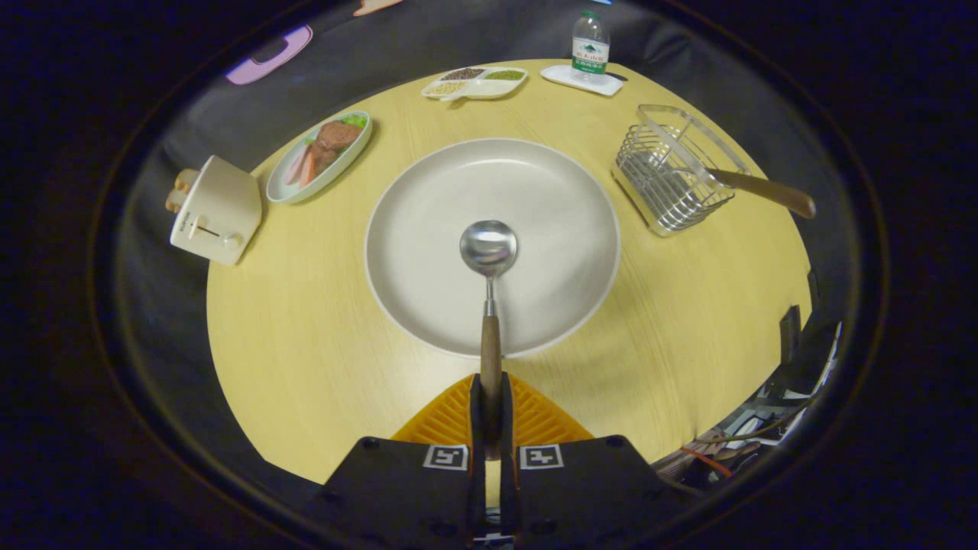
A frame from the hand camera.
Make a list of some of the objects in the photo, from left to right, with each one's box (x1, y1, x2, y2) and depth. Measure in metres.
1. brown meat patty: [310, 142, 338, 176]; 0.231 m
2. brown meat patty: [316, 121, 362, 153]; 0.238 m
3. large white plate: [364, 138, 620, 357]; 0.198 m

